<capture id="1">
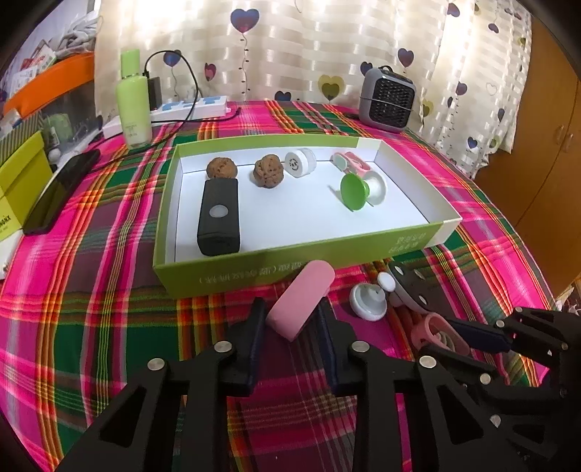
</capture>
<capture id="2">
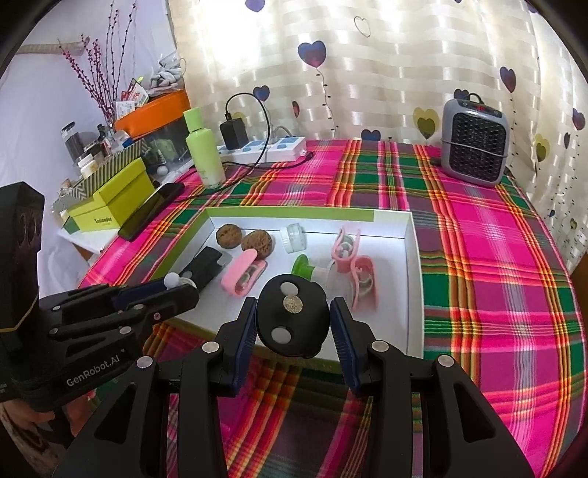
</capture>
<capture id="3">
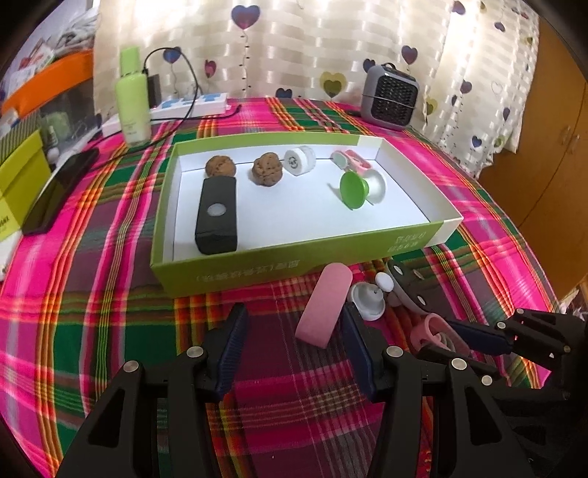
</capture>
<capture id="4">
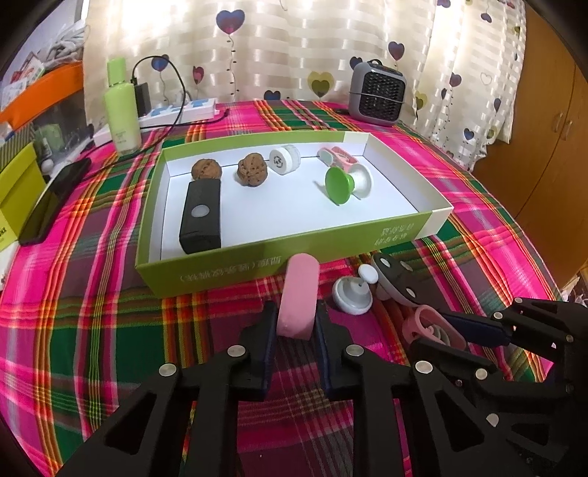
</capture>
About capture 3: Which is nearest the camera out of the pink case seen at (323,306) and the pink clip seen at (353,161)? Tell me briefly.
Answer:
The pink case is closer.
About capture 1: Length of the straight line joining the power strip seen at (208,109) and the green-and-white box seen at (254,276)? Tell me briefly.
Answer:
It comes to 34.2 cm.
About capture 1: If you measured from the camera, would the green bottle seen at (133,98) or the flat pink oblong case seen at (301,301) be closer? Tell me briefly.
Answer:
Should be the flat pink oblong case.
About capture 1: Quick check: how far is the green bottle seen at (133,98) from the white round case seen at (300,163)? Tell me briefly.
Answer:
Estimated: 24.8 cm.
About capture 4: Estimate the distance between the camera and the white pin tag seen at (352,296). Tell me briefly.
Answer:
Depth: 12.0 cm.
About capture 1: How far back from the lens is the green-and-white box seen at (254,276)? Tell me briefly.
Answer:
12.4 cm from the camera.
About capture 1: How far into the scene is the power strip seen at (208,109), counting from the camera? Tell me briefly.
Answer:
Around 31.8 cm.
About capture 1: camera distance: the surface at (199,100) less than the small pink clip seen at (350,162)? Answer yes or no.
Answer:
no
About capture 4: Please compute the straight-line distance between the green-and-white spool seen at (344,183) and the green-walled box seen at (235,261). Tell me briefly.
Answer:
Close to 11.2 cm.
